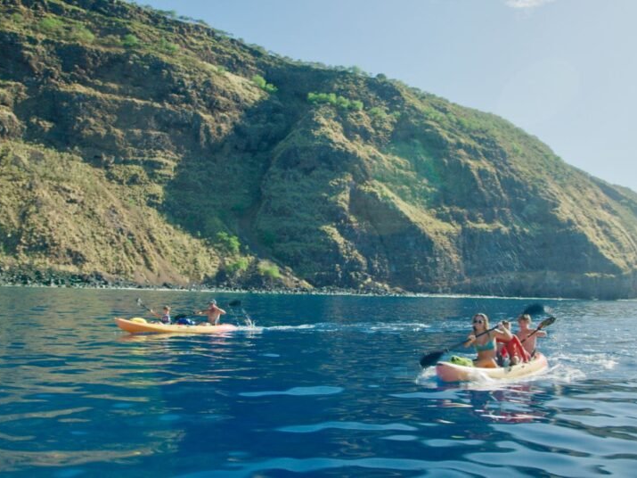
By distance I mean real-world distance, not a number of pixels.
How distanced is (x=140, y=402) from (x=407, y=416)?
534 cm

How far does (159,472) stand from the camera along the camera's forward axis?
24.2 feet

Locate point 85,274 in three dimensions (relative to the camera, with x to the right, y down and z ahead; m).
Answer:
(-31.08, 4.70, 74.21)

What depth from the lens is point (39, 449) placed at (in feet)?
26.5

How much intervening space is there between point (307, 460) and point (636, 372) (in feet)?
47.3

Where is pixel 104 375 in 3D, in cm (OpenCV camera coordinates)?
(-539, 345, 1406)

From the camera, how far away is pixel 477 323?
15085 mm

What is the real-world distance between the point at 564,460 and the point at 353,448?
10.4ft

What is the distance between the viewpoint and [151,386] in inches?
510

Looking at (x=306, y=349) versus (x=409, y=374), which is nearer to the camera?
(x=409, y=374)

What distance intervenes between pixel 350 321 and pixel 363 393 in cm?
2245

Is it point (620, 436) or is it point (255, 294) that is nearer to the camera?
point (620, 436)

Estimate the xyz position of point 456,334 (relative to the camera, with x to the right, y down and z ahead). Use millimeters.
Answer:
(7041, 4892, 28566)

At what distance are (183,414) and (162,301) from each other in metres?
42.3

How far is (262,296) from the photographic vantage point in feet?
230

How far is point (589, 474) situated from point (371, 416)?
4.02 m

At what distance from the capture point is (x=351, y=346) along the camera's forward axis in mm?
22587

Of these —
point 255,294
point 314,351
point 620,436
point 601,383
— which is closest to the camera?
point 620,436

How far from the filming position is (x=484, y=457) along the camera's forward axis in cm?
847

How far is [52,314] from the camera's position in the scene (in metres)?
30.9

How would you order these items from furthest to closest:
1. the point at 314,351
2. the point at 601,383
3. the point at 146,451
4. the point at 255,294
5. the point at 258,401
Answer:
1. the point at 255,294
2. the point at 314,351
3. the point at 601,383
4. the point at 258,401
5. the point at 146,451

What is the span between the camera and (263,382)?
46.3 ft
